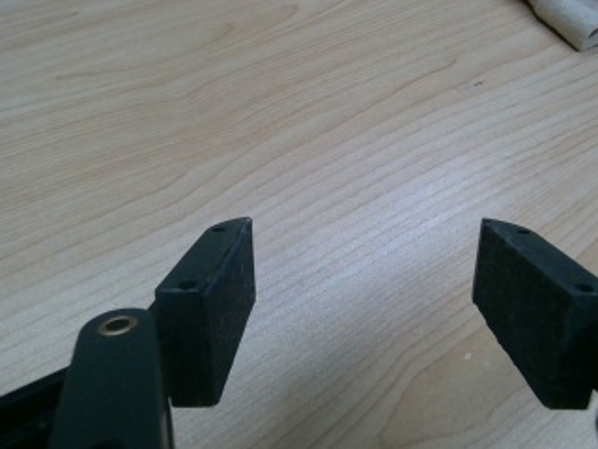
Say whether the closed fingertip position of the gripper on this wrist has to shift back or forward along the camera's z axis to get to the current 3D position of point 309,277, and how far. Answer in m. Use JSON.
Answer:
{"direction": "forward", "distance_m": 0.039}

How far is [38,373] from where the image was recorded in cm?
13.7

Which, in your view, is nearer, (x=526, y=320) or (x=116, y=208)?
(x=526, y=320)

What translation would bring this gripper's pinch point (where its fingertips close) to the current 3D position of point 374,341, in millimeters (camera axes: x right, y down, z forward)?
(9, 33, 25)

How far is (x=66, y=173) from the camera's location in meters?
0.183

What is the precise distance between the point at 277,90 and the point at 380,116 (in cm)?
5.4

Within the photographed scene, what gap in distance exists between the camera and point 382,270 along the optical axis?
0.152 m

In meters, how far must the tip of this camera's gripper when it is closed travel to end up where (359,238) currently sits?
0.048

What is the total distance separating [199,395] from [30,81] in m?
0.214

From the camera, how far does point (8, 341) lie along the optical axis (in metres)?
0.143

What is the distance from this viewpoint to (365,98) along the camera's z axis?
0.204 meters

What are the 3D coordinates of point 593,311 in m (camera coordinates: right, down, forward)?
(0.049, 0.014, 0.063)

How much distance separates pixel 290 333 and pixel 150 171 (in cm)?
9.6

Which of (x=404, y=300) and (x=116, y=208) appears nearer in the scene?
(x=404, y=300)

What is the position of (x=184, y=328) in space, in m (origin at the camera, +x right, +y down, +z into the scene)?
(-0.019, 0.018, 0.071)

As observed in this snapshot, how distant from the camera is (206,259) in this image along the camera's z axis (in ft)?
0.267

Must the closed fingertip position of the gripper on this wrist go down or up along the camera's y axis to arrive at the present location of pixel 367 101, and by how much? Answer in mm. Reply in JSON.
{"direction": "up", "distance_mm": 69}

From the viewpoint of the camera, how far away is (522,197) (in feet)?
0.548

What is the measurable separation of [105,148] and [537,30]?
247mm

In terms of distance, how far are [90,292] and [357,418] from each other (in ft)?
0.340

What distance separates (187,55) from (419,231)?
0.522ft

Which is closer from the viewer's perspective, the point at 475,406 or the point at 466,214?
the point at 475,406

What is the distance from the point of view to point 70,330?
0.145 metres

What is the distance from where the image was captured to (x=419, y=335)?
0.138 meters

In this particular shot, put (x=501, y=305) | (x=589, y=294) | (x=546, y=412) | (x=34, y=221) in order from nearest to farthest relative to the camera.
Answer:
(x=589, y=294) < (x=501, y=305) < (x=546, y=412) < (x=34, y=221)

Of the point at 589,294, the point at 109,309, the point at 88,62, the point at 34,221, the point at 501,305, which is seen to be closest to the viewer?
the point at 589,294

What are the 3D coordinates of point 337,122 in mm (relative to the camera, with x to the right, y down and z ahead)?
(19, -49, 195)
